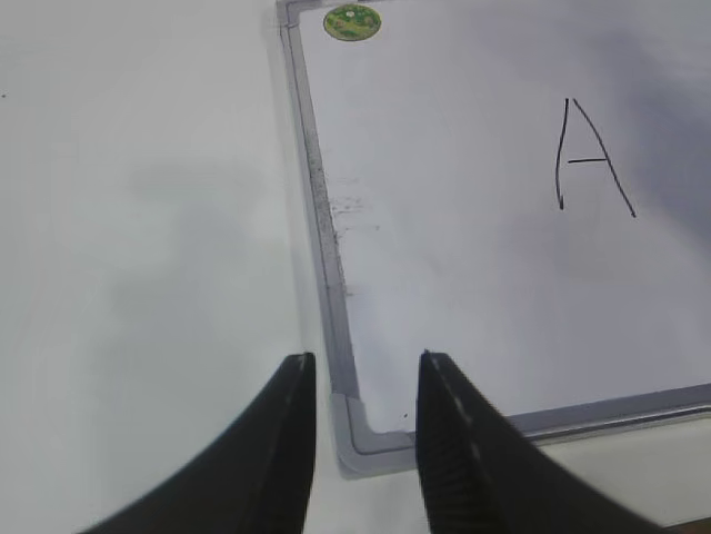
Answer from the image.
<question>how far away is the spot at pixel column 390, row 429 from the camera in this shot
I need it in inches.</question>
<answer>~12.8 inches</answer>
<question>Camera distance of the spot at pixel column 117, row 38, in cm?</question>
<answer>~53.2 centimeters</answer>
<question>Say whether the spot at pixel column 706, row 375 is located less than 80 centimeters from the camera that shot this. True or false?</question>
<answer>true</answer>
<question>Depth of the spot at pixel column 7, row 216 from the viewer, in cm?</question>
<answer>~41.9 centimeters</answer>
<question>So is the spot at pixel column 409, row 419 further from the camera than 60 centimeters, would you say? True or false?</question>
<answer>false</answer>
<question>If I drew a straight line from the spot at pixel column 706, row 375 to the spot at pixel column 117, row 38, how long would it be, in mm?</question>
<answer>~562 millimeters</answer>
